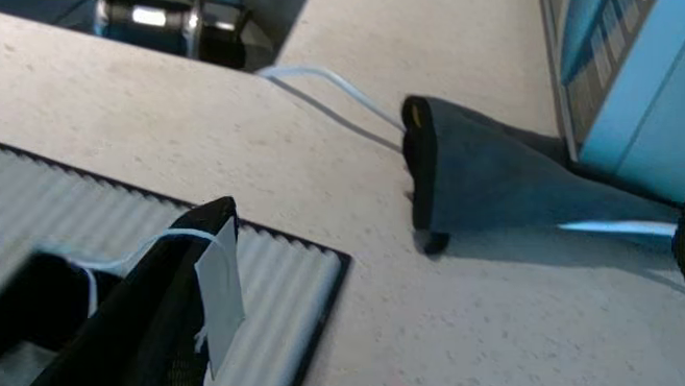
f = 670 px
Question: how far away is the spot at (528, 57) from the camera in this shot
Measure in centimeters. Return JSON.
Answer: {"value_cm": 61.8}

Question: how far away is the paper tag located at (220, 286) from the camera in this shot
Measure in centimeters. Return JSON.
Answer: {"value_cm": 10.9}

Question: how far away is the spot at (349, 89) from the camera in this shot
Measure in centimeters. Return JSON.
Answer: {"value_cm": 50.3}

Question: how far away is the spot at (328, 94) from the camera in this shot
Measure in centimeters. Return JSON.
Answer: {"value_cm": 52.3}

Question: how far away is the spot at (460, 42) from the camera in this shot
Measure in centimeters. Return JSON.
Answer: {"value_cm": 62.1}

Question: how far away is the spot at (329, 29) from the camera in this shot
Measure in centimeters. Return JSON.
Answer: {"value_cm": 60.1}

